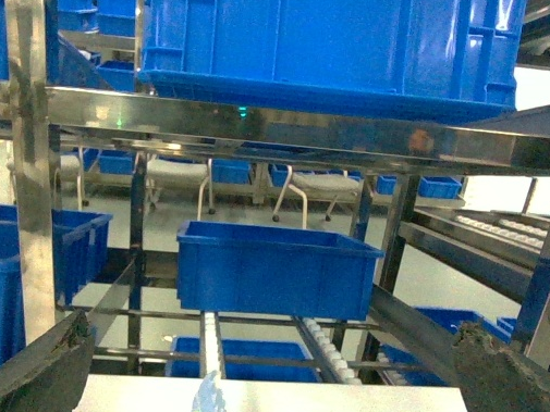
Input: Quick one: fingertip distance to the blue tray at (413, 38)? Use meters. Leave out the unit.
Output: 0.450
